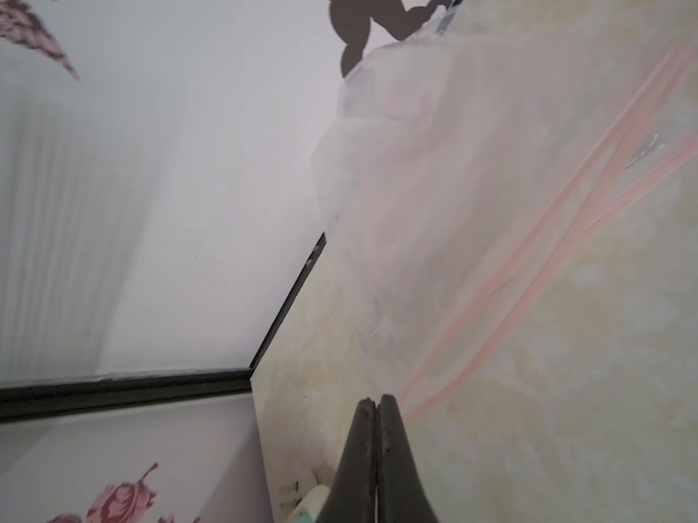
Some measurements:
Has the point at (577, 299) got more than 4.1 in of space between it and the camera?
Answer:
Yes
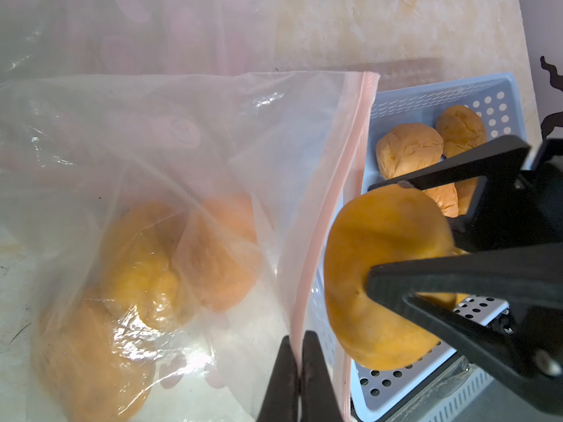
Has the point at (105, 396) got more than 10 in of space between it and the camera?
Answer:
No
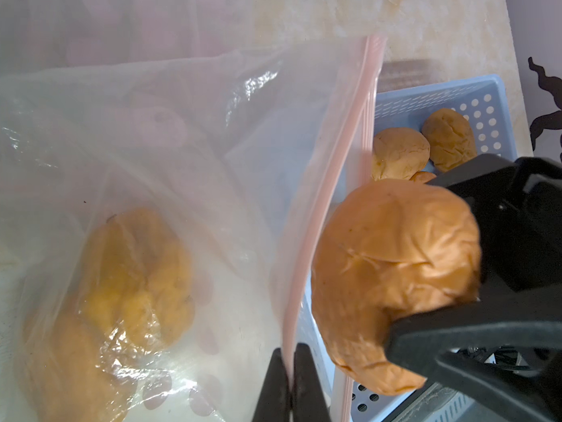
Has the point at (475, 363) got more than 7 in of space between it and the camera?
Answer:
No
